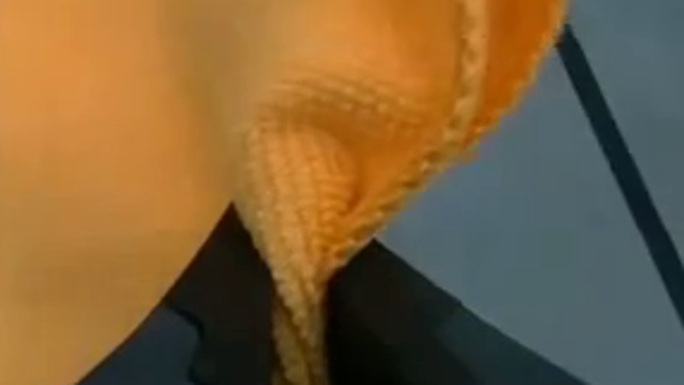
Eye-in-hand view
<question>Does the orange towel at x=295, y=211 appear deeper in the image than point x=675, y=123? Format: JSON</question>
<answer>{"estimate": false}</answer>
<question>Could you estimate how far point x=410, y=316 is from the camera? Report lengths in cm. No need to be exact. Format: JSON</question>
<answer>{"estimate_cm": 8}</answer>
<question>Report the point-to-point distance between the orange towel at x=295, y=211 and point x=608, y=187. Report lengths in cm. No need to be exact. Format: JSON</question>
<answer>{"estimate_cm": 180}</answer>
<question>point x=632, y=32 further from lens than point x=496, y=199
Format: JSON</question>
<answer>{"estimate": true}</answer>
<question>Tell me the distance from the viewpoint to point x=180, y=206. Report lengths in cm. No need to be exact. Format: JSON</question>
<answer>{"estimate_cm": 13}</answer>
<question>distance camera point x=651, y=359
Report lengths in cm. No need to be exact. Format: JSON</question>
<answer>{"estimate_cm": 169}</answer>
